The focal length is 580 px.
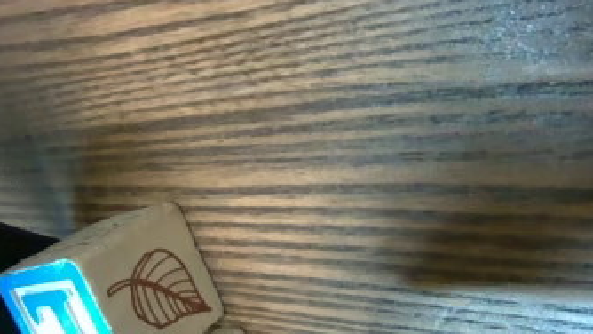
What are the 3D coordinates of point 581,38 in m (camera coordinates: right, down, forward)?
(0.041, -0.018, 0.083)

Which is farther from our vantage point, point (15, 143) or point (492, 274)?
point (15, 143)

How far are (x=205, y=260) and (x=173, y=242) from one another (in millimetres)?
10

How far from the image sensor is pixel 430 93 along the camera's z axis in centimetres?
9.6

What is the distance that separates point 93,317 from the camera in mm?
108

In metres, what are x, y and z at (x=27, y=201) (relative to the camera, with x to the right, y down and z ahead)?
(-0.074, 0.010, 0.160)

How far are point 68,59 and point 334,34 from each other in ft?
0.220

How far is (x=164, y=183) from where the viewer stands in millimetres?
132

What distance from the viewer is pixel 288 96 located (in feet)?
0.358

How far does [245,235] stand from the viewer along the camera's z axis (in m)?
0.125

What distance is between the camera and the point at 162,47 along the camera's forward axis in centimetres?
12.0

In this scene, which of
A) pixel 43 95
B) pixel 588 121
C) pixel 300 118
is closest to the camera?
pixel 588 121

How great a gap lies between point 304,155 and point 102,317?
4.9 cm

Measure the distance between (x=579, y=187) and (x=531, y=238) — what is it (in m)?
0.012

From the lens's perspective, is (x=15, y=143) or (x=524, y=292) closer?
(x=524, y=292)

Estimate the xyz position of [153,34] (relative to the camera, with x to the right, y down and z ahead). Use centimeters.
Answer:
(-2.9, -2.6, 12.0)

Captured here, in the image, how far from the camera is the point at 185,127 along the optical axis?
0.124 metres

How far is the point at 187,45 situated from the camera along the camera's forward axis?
117mm

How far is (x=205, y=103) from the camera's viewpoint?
11.9cm

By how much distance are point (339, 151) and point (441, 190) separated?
0.020m

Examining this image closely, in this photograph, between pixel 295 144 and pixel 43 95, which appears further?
pixel 43 95

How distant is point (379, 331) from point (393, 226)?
0.024m

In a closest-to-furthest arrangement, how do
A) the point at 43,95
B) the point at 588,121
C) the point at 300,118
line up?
the point at 588,121 < the point at 300,118 < the point at 43,95
